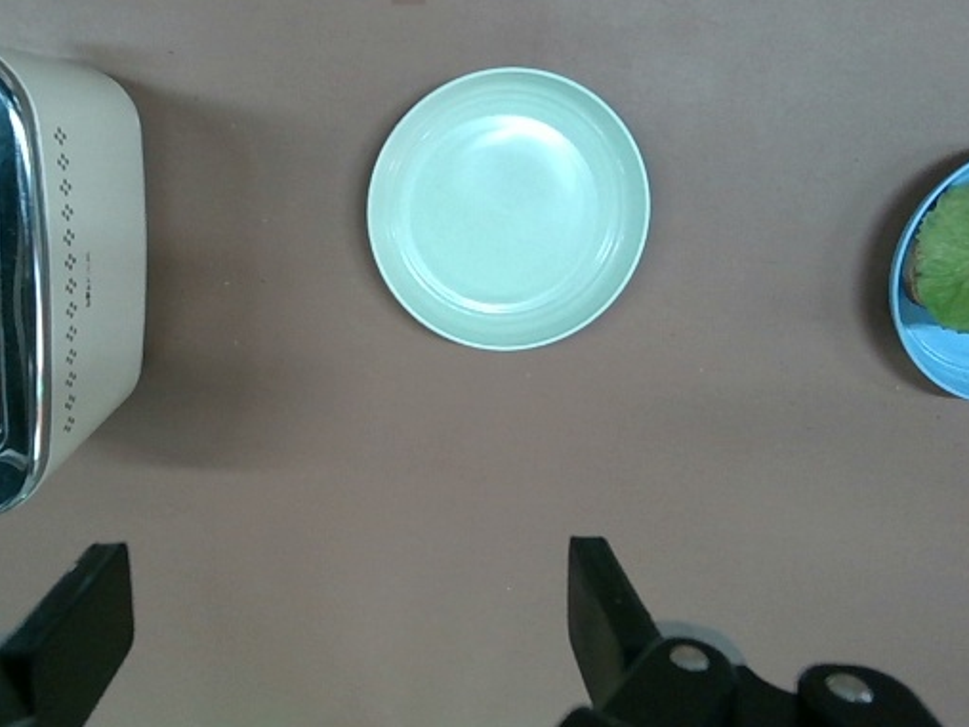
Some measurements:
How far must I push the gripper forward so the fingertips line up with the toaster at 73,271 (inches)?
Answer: ~9.4 in
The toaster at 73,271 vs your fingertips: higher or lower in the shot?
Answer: higher
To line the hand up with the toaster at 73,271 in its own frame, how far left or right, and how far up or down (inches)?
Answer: left 6.6 in; up 1.7 in
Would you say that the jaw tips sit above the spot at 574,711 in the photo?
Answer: yes
